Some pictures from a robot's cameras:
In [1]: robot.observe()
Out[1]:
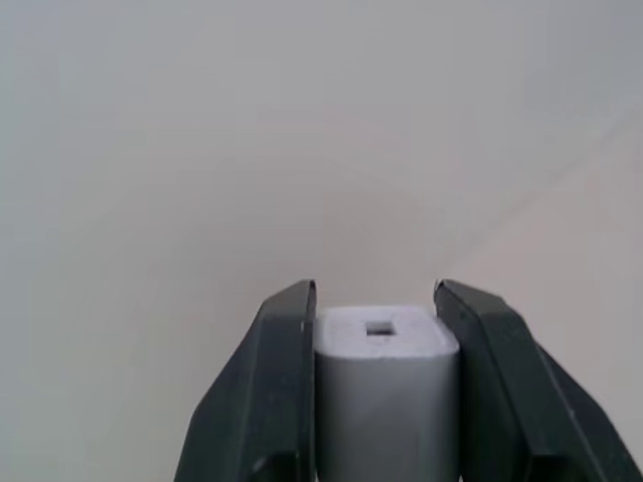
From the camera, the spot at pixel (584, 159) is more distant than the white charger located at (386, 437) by 21 cm.
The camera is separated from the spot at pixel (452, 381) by 7 cm.
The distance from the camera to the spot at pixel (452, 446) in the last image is 8 cm.
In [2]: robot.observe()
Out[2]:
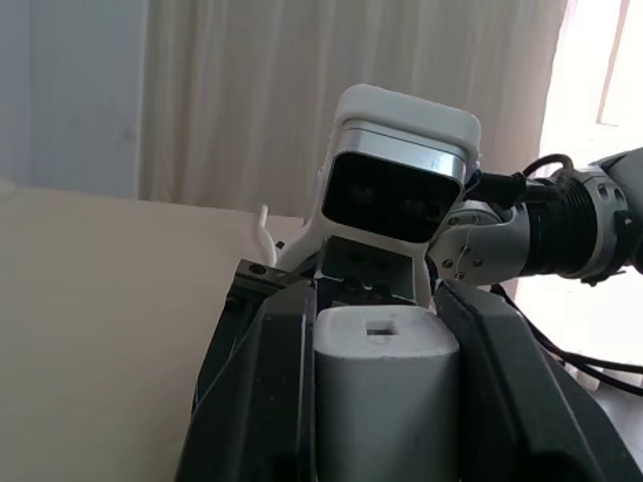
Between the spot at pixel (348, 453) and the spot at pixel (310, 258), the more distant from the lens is the spot at pixel (310, 258).
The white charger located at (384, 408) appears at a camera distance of 7 cm.
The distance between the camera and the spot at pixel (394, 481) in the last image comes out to 8 cm.
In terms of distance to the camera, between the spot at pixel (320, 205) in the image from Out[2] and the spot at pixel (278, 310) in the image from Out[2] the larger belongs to the spot at pixel (320, 205) in the image from Out[2].
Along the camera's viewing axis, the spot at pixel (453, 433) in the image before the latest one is 8 cm out.
